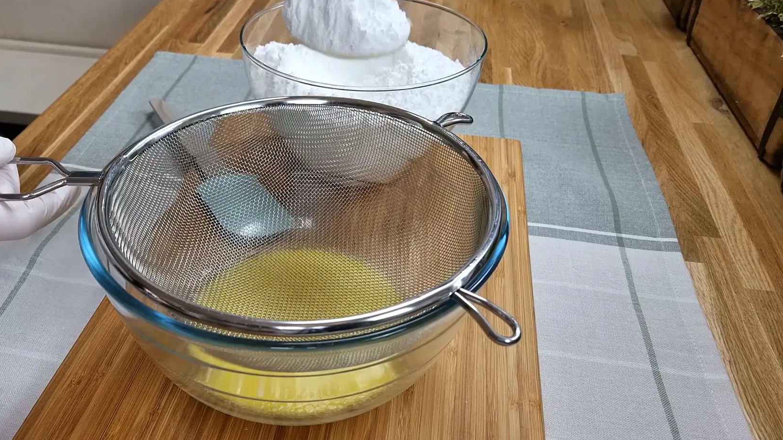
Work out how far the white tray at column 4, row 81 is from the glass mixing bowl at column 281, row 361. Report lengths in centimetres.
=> 105.7 centimetres
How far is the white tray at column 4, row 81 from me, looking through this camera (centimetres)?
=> 128.3 centimetres
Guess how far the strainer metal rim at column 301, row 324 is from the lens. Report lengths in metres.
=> 0.377 metres
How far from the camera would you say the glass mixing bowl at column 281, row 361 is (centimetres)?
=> 38.4 centimetres
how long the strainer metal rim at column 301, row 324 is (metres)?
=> 0.200 metres
